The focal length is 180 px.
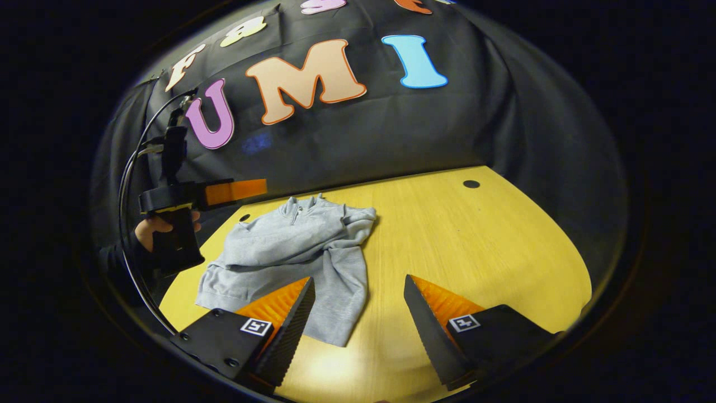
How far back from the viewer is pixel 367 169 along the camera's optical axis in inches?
25.33

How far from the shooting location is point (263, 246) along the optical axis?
376 mm

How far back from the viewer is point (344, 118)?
55.0 centimetres

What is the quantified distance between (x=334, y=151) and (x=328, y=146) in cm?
3.3

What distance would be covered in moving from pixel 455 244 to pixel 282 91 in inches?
29.00

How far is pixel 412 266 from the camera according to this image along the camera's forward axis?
0.287 metres

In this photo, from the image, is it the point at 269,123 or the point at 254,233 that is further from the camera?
the point at 269,123

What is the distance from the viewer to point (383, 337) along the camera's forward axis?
18.0 cm

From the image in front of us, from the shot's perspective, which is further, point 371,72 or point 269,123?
point 269,123

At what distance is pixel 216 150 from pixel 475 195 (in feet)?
3.278

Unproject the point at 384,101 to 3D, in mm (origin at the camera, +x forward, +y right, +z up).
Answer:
(506, 85, 398)

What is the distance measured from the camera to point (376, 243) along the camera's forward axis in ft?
1.200

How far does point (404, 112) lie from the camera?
518 mm

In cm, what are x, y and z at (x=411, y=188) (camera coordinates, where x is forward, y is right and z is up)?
(54.4, 16.6, 6.1)

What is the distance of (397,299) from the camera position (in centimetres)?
23.6

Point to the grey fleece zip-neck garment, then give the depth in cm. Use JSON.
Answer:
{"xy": [296, 252], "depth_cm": 33.9}

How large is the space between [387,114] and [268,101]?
17.39 inches

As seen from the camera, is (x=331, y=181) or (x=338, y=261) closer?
(x=338, y=261)

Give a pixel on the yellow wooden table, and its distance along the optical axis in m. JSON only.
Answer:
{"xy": [475, 246], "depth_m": 0.279}
